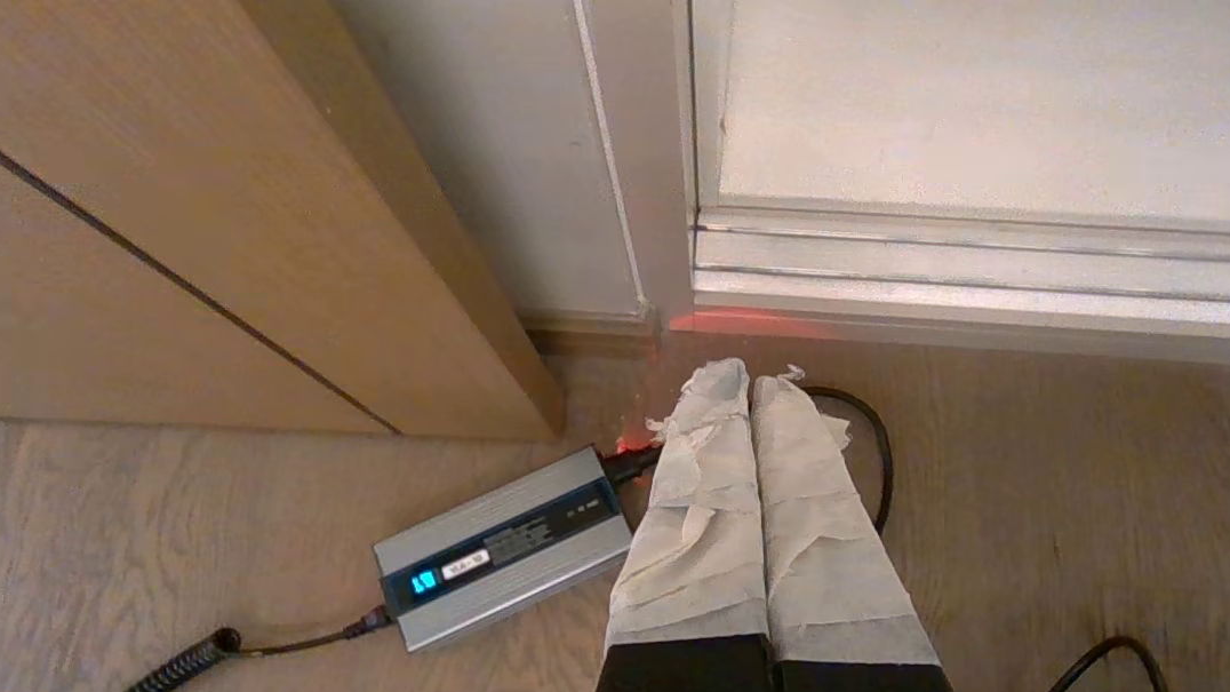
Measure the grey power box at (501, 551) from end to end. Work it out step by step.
Actual size ≈ 22.2 cm
Edges: (386, 604), (616, 500)
Size in the image = √((616 − 386)² + (604 − 500)²) = 252 px
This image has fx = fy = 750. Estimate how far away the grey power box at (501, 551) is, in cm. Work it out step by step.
Depth = focal length × actual size ÷ size in the image = 750 × 22.2 ÷ 252 = 66.1 cm
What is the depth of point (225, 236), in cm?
37.8
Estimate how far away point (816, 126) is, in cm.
74.9
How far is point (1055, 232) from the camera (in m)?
0.71
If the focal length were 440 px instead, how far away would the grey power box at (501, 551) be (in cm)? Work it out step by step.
Depth = focal length × actual size ÷ size in the image = 440 × 22.2 ÷ 252 = 38.8 cm
